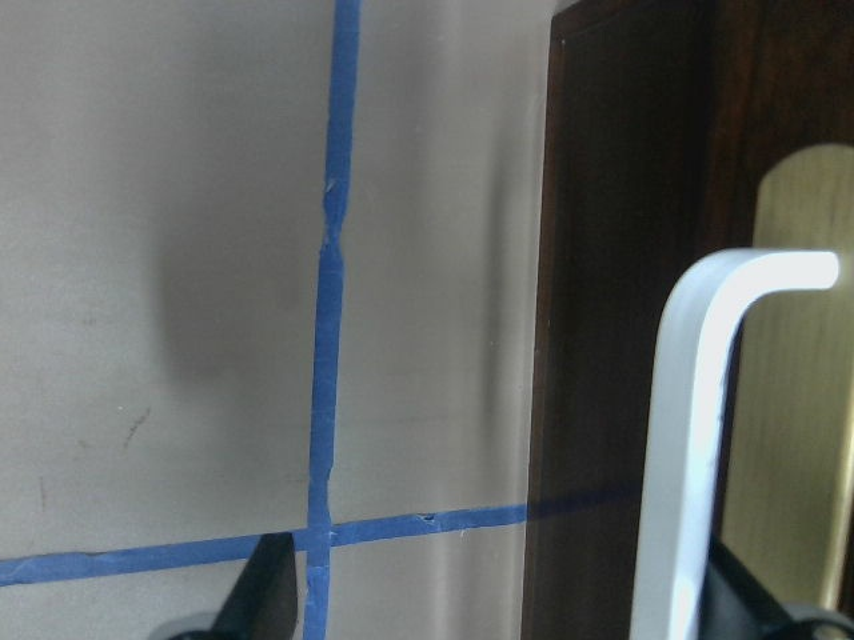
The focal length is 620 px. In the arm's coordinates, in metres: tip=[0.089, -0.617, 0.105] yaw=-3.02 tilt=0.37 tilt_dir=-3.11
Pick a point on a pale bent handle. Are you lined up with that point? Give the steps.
Pale bent handle: pixel (710, 300)
Where the gripper would land: (364, 421)
Offset right in the picture ≈ 0.042 m
Offset up in the picture ≈ 0.064 m
Picture right, in the arm's axes = (cos(yaw), sin(yaw)) = (cos(-3.02), sin(-3.02)) = (-0.993, -0.121)
Picture up, in the arm's axes = (-sin(yaw), cos(yaw)) = (0.121, -0.993)
Move = offset right × picture right + offset up × picture up = 0.042 × (-0.993, -0.121) + 0.064 × (0.121, -0.993) = (-0.034, -0.069) m
Goal = tip + move = (0.089, -0.617) + (-0.034, -0.069) = (0.055, -0.686) m
Length of the move = √((-0.034)² + (-0.069)²) = 0.077 m
Lined up (within 0.02 m)? 0.077 ≥ 0.02, so no
